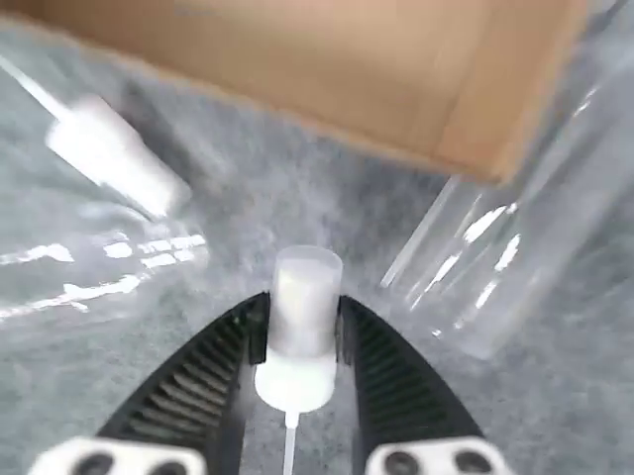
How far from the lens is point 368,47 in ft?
0.481

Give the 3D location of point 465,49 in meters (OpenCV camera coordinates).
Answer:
(0.045, -0.061, 0.145)

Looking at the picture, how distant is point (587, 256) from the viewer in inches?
6.59

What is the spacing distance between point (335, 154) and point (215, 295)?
7.2 cm

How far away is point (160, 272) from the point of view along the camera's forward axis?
0.171 m

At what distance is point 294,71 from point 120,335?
122 mm

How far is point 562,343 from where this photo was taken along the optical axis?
178 mm

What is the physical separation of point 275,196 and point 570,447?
16.4cm

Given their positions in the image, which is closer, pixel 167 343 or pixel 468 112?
pixel 468 112

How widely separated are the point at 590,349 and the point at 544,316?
25 millimetres

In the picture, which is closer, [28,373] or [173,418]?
[173,418]

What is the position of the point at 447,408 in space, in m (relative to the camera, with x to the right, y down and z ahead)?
(0.024, 0.034, 0.090)

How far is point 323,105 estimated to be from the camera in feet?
0.500

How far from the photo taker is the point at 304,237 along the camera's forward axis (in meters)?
0.167

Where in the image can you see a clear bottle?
(475, 268)

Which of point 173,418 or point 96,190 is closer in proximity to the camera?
point 173,418

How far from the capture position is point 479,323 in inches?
6.91

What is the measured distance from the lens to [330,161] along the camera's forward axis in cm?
15.9
